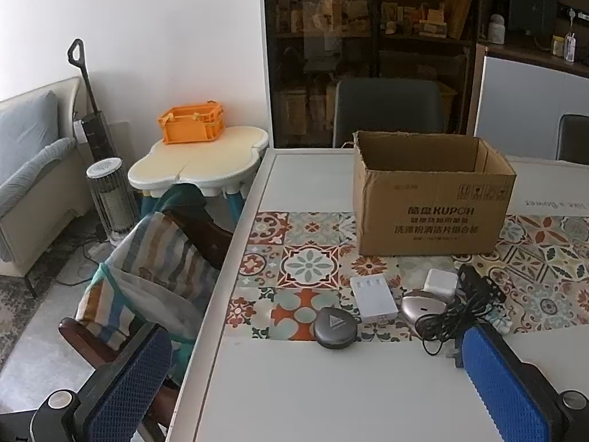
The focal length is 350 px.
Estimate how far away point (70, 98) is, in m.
1.536
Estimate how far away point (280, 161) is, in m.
0.840
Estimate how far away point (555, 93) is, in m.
1.125
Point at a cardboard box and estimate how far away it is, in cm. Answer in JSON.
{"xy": [424, 193], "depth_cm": 47.0}
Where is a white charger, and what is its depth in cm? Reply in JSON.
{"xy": [376, 305], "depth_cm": 44.7}
